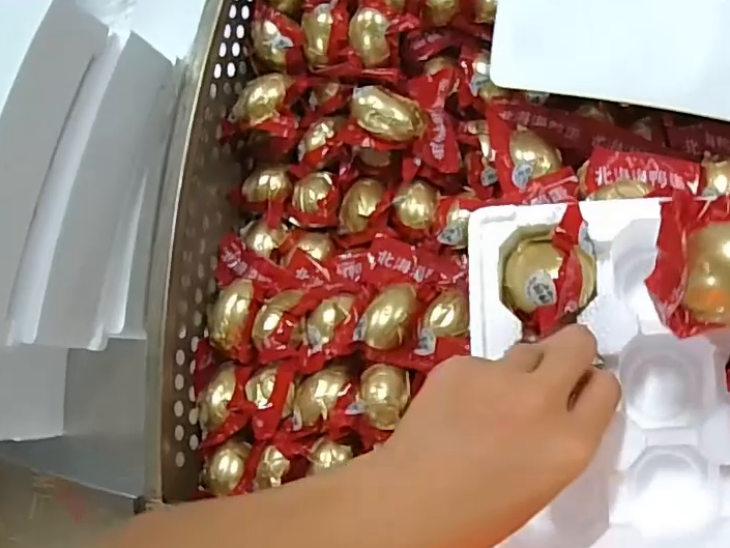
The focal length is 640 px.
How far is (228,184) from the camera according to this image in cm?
59.8

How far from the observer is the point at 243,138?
618 mm

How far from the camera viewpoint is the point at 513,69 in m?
0.425

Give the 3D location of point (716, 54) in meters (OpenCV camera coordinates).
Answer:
(0.244, -0.173, 0.402)

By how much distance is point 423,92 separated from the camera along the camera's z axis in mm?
553

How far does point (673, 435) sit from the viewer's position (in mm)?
334

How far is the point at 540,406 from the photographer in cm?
24.5

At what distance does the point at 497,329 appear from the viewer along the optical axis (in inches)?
13.00

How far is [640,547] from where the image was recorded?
11.21 inches

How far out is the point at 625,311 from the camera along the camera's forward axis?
0.315 metres
